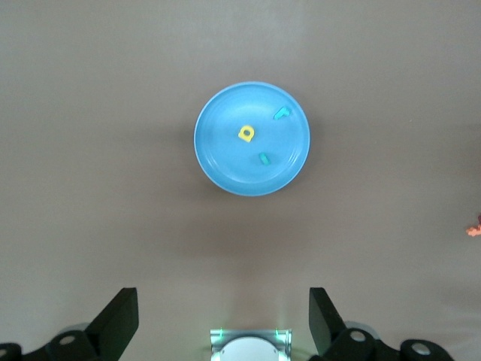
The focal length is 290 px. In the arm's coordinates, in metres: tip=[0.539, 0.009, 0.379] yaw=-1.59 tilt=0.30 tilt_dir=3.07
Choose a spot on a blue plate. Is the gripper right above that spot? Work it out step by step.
Blue plate: at (252, 138)
Where the gripper would land: (239, 137)
Error right in the image ≈ 0.024 m
Error up in the image ≈ -0.003 m
Image right, in the arm's axes = (cos(yaw), sin(yaw)) = (cos(-1.59), sin(-1.59)) = (-0.019, -1.000)
Image up, in the arm's axes = (-sin(yaw), cos(yaw)) = (1.000, -0.019)
Move = error right * image right + error up * image up = 0.024 * (-0.019, -1.000) + (-0.003) * (1.000, -0.019) = (-0.003, -0.024) m
Target = tip + move = (0.539, 0.009) + (-0.003, -0.024) = (0.536, -0.015) m
Distance to move = sqrt((-0.003)^2 + (-0.024)^2) = 0.024 m
Lined up (within 0.02 m)? 0.024 >= 0.02, so no
